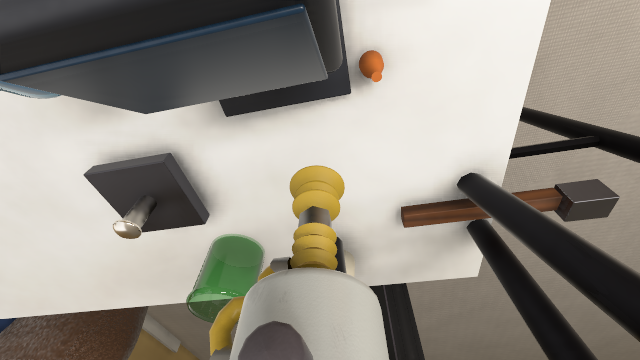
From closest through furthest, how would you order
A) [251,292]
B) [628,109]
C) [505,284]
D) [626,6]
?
[251,292] < [505,284] < [626,6] < [628,109]

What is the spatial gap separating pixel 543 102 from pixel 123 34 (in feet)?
4.579

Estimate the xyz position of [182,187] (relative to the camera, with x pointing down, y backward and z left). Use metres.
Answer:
(0.010, -0.379, 0.189)

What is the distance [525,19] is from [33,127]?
23.33 inches

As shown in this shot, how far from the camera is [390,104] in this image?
331 millimetres

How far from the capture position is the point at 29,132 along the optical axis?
0.365 metres

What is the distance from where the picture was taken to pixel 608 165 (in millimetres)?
1262

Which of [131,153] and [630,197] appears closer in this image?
[131,153]

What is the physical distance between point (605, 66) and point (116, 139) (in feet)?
4.899

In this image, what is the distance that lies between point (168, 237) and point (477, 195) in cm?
50.0

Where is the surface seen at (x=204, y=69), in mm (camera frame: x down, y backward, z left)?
(-49, -122, 51)

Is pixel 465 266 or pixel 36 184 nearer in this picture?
pixel 36 184

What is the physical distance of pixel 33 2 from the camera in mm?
78

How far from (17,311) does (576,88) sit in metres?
1.886

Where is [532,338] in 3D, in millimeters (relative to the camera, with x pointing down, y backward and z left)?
(1371, -2383, -1838)

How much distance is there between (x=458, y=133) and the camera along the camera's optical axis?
35.4cm

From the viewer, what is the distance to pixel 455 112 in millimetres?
336

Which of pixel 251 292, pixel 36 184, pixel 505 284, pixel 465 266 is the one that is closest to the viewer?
pixel 251 292

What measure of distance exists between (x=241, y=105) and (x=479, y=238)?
0.387 m

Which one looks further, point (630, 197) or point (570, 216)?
point (630, 197)

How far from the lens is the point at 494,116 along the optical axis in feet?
1.110

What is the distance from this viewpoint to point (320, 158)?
0.382 metres

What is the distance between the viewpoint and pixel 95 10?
0.258ft
